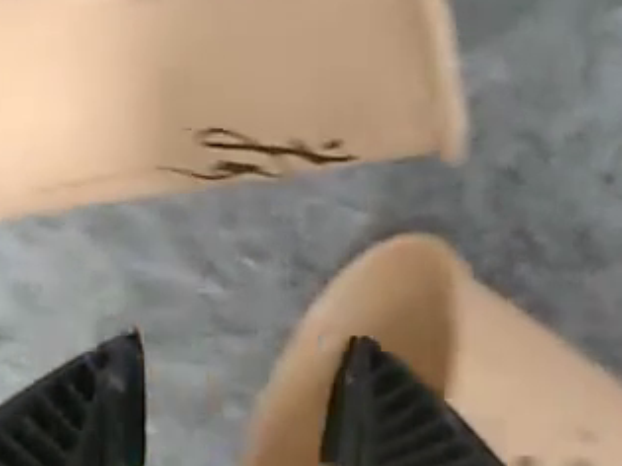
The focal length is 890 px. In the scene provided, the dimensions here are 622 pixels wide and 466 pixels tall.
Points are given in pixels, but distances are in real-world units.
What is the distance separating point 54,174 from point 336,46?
51 mm

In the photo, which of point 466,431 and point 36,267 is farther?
point 36,267

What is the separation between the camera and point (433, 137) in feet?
0.456

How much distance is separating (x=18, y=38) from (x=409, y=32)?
5.6 centimetres

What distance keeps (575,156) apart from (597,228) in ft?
0.056

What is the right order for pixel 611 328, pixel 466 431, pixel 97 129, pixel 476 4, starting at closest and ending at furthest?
1. pixel 466 431
2. pixel 97 129
3. pixel 476 4
4. pixel 611 328

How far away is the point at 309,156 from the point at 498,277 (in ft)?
0.260

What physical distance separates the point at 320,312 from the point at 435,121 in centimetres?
7.3

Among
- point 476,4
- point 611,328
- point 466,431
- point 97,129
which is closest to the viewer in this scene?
point 466,431

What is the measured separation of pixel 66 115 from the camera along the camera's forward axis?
13.2 cm

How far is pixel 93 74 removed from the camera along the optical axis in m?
0.128

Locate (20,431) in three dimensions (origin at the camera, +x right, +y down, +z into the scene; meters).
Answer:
(-0.035, 0.024, 0.106)

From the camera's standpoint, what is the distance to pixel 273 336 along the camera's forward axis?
0.666 ft

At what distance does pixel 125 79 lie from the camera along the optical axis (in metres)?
0.129

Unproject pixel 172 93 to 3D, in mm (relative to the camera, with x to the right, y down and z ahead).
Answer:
(-20, -21, 130)

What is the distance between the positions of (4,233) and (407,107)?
104mm

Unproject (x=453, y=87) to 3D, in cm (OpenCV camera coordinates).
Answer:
(2.0, -2.1, 12.9)

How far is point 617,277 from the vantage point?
20.8 cm

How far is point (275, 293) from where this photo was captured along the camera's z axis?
0.200m

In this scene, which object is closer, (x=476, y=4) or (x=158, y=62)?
(x=158, y=62)

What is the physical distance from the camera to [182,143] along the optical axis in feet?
0.448

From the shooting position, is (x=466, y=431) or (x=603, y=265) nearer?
(x=466, y=431)

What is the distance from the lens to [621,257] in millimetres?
206
